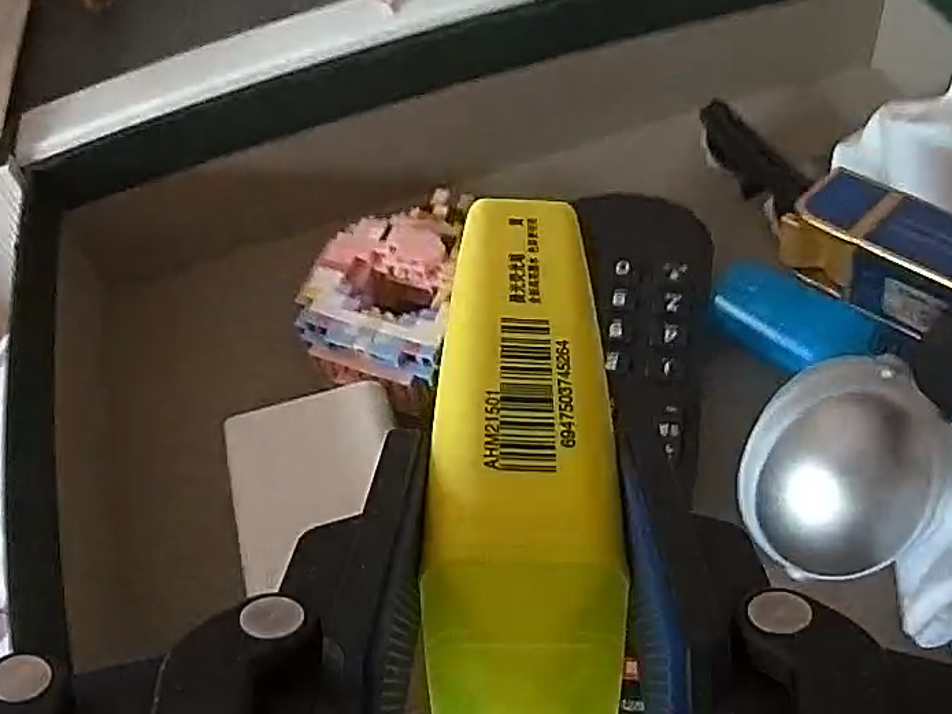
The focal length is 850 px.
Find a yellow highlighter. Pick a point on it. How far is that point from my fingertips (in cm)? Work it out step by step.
Where the fingertips would meet: pixel (511, 458), depth ≈ 13.1 cm
Yellow highlighter: pixel (522, 565), depth ≈ 9.3 cm
Forward = object depth - fingertip depth = 9.3 - 13.1 = -3.8 cm
Right of the fingertips ≈ 0.1 cm
Down from the fingertips ≈ 0.3 cm
Distance = √(forward² + right² + down²) = √((-3.8)² + 0.1² + 0.3²) = 3.8 cm
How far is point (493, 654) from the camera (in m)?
0.09
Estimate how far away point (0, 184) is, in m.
0.78
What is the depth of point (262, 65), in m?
0.83
